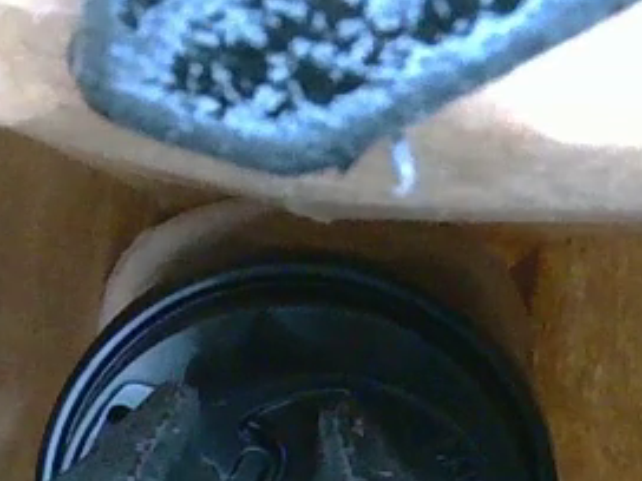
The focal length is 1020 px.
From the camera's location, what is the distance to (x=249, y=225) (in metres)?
0.173

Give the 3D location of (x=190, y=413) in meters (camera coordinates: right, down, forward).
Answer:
(-0.018, 0.024, 0.140)

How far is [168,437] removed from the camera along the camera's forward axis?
122mm

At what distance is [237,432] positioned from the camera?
160 millimetres

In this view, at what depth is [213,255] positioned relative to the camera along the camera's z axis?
0.555 ft

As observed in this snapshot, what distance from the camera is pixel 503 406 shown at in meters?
0.163

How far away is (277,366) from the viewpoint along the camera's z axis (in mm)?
160

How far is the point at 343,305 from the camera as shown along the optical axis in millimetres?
160

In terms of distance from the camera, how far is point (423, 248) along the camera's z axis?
17.4cm

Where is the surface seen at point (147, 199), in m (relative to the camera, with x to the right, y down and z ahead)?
(-0.037, -0.009, 0.215)

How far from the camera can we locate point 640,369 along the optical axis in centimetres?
16.3
